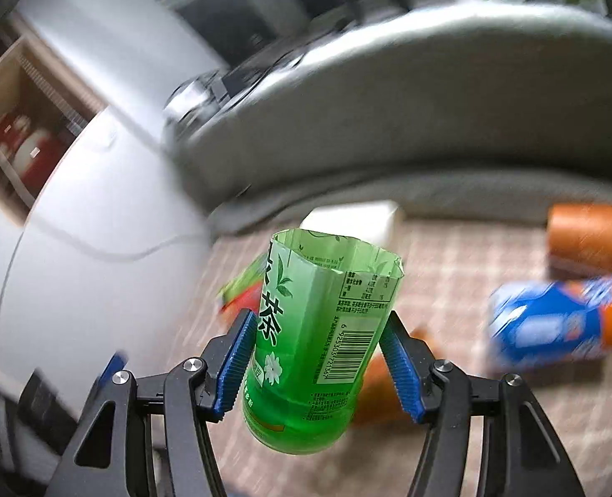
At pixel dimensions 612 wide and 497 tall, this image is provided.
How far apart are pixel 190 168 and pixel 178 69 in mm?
283

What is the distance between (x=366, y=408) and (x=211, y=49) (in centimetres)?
79.7

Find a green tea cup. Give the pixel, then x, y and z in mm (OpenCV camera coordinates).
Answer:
[314, 341], at (3, 34, 89)

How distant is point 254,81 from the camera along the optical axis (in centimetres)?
28.0

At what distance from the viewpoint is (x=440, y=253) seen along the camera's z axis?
0.800ft

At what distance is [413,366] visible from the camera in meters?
0.08

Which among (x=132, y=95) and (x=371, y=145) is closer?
(x=371, y=145)

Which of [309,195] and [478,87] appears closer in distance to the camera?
[478,87]

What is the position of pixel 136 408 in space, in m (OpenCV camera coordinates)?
(-0.056, 0.052, 0.058)

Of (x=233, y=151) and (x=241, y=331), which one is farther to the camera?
(x=233, y=151)

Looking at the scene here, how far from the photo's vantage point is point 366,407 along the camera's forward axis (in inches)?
6.35

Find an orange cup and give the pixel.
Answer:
(587, 240)

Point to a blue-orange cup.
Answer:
(560, 324)

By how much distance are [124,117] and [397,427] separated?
669 mm

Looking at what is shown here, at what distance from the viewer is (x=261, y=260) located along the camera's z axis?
273 mm

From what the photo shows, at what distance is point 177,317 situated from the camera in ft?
1.70

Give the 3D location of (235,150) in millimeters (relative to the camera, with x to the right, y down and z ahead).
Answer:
(-112, -154, 374)

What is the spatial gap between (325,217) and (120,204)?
42.7 cm

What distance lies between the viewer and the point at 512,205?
0.19m

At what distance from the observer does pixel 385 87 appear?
0.20 meters
